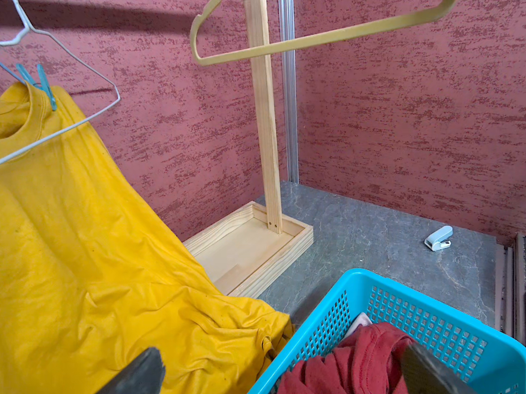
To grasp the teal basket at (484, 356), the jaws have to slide right.
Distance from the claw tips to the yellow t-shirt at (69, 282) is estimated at 0.340 m.
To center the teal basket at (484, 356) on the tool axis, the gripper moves 0.287 m to the right and 0.234 m down.
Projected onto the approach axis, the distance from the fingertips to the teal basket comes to 0.167 m.
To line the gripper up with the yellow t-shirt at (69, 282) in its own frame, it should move 0.265 m to the left and 0.117 m down.
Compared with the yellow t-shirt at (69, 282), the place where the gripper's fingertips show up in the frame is lower.
